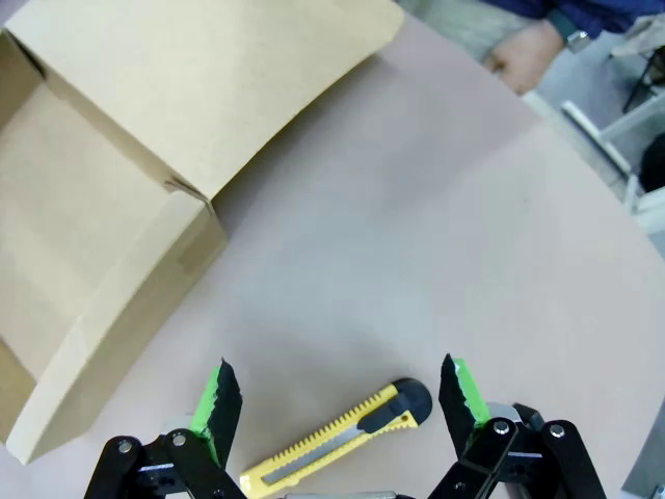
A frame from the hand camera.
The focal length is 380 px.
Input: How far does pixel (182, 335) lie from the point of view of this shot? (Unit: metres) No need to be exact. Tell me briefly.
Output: Pixel (182, 335) has a depth from the camera of 0.24 metres.
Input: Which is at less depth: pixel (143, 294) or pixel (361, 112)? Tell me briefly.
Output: Weighing pixel (143, 294) against pixel (361, 112) for camera distance, the nearer is pixel (143, 294).
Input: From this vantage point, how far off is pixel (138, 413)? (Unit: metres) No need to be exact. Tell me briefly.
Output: Pixel (138, 413) has a depth from the camera of 0.23 metres.
